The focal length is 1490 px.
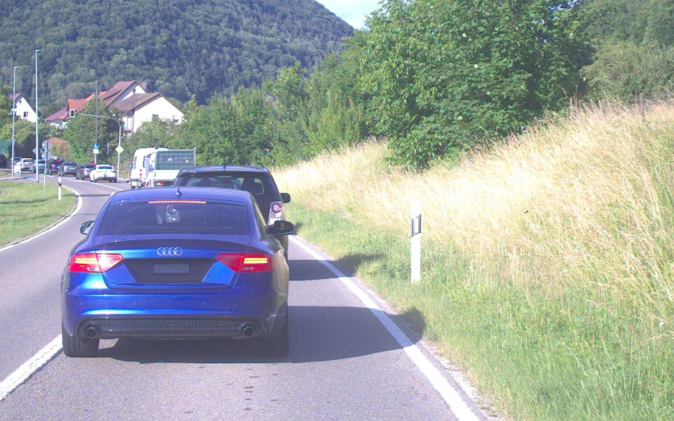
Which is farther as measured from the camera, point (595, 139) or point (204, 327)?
point (595, 139)

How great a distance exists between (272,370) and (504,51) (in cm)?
3023

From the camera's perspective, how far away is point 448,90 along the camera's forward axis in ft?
152

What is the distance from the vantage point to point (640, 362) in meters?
10.4

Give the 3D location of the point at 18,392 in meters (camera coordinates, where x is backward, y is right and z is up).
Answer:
(-10.27, -2.20, -1.25)

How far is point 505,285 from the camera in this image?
15787 millimetres

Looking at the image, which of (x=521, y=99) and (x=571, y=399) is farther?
(x=521, y=99)

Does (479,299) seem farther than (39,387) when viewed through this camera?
Yes

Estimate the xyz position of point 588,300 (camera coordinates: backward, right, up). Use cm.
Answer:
(-1419, 238, -85)

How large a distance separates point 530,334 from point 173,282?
3.08 meters

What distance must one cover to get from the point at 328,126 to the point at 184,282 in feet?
209

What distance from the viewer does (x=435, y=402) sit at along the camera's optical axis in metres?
10.0

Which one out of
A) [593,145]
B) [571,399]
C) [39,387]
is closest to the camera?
[571,399]

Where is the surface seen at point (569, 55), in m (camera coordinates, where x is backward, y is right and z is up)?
(-40.03, 6.25, 4.12)

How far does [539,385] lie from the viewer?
9.92m

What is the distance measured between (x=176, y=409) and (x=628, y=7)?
109 ft

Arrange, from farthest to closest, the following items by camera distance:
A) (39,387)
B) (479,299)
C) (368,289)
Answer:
1. (368,289)
2. (479,299)
3. (39,387)

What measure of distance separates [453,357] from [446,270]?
22.9 ft

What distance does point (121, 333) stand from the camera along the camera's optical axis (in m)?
11.0

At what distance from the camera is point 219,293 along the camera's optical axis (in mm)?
11110

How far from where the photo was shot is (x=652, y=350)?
11.5 metres

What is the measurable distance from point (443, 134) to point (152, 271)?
37056 millimetres

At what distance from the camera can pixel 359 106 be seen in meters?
70.8
